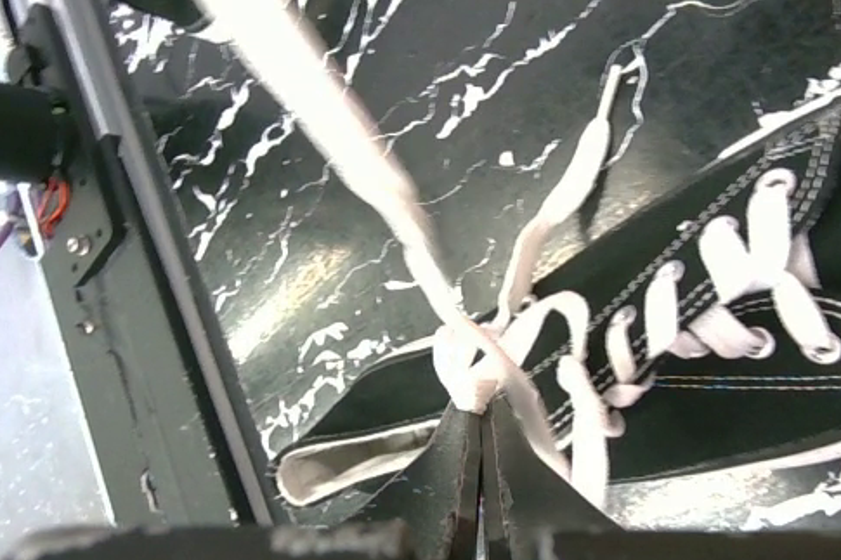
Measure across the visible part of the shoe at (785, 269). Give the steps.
Physical span ≈ 8.9 cm
Opposite edges: (751, 136), (834, 458)
Span in the image = sqrt((834 - 751)^2 + (458 - 136)^2) = 333 px
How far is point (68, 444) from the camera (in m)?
0.47
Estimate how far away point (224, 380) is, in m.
0.38
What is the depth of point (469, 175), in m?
0.27
